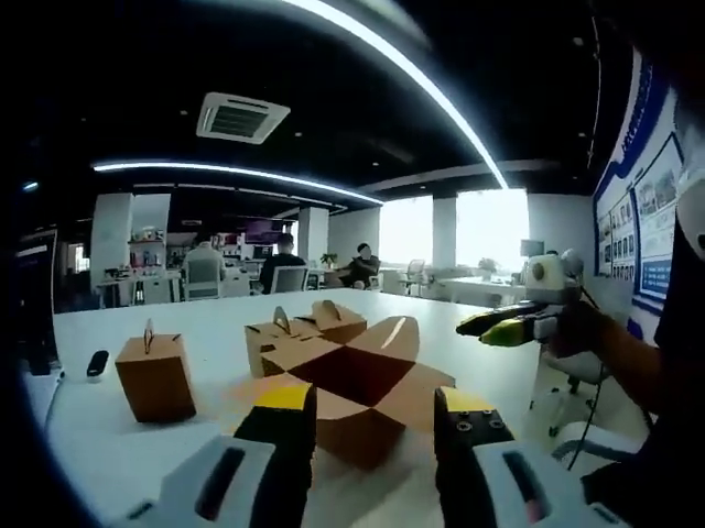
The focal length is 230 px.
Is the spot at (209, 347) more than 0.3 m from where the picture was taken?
yes
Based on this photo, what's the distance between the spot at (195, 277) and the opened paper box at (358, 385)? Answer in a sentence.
The real-world distance between the spot at (195, 277) and the opened paper box at (358, 385) is approximately 2.72 m.
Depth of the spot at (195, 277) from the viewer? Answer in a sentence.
Relative to the camera, the spot at (195, 277) sits at a depth of 2.12 m.
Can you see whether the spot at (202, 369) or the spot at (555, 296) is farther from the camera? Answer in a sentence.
Depth comparison of the spot at (202, 369) and the spot at (555, 296): the farther is the spot at (202, 369).
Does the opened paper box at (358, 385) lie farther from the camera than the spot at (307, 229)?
no
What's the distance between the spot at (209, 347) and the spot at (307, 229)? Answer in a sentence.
A straight line from the spot at (209, 347) to the spot at (307, 229) would be 5.46 m long.
